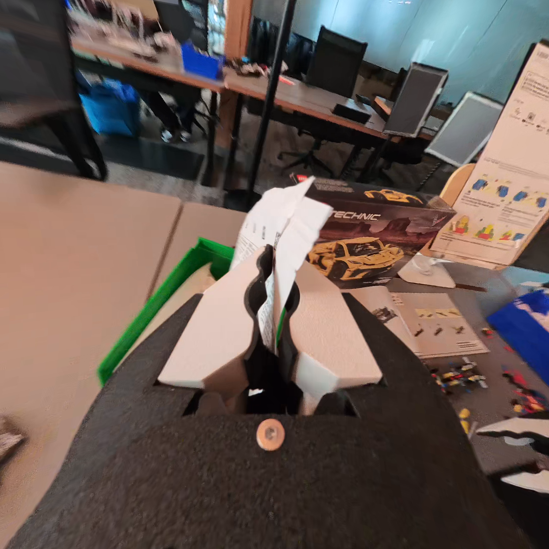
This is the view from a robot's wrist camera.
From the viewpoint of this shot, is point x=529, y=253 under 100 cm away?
nope
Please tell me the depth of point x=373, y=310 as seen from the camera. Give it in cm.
~59.1 cm
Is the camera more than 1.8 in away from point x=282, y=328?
yep
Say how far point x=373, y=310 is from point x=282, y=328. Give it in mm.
~572 mm
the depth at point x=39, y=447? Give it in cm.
~29.9 cm
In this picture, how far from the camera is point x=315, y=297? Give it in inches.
~3.7 in
